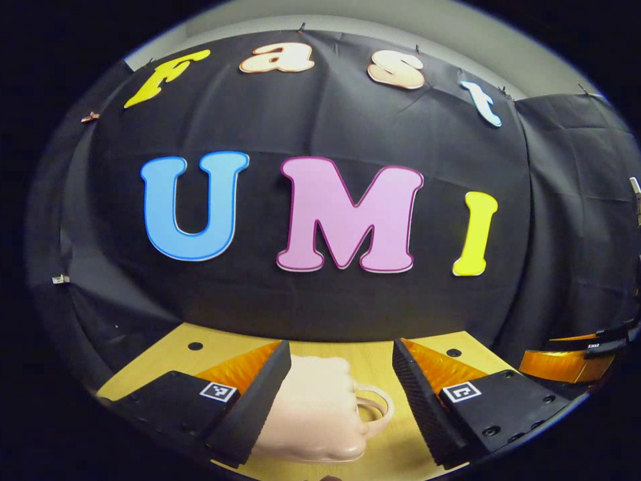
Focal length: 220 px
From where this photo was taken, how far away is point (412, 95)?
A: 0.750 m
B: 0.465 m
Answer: B
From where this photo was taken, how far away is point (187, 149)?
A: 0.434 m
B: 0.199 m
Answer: A
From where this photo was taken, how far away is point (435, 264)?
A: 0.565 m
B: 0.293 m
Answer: A
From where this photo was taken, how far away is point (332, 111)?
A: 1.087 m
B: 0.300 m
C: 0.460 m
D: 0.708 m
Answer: C
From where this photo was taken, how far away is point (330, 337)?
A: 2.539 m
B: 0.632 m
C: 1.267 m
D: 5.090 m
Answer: B
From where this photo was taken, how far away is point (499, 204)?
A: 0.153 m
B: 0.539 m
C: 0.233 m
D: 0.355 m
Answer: B
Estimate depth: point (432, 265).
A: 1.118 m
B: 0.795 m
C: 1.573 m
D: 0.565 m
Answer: D
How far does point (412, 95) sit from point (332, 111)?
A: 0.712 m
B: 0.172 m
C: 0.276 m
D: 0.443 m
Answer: C
